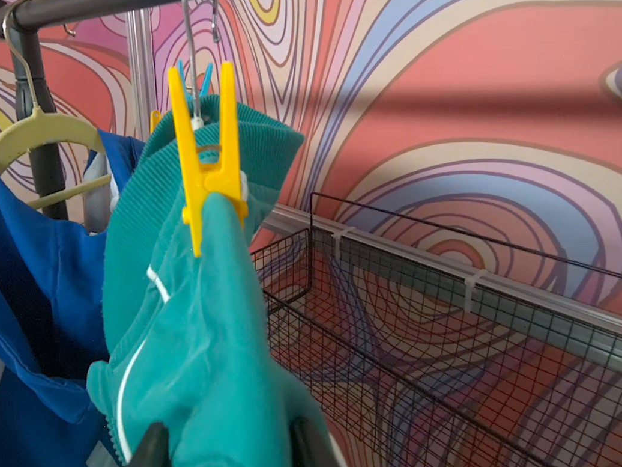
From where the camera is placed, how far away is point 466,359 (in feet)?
1.636

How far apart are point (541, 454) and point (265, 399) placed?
0.499 meters

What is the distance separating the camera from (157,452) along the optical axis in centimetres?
7.9

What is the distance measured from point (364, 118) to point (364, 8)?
0.114 meters

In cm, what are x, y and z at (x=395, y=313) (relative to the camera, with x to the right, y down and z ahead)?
(9.7, 9.1, 53.9)

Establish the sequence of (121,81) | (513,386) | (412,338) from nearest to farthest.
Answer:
(513,386) → (412,338) → (121,81)

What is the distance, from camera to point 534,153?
0.406m

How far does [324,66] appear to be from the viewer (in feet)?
1.684

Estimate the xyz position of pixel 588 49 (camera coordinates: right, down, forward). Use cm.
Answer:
(21.1, -13.6, 36.4)

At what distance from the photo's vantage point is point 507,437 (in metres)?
0.494

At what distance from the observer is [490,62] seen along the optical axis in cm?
40.7

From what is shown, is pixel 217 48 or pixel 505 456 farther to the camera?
pixel 217 48

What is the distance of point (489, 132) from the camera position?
423 millimetres

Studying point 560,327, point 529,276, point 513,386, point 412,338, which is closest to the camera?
point 560,327

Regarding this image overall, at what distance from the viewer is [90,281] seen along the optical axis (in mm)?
274

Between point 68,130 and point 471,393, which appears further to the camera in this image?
point 471,393

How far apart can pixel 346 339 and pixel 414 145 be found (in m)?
0.274

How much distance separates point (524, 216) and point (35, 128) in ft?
1.445

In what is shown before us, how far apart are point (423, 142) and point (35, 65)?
15.20 inches

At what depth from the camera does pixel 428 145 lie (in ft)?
1.517

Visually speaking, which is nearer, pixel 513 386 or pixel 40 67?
pixel 40 67

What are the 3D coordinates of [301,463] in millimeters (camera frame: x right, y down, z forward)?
(-3, 43, 84)

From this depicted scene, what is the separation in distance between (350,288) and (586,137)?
0.294 metres
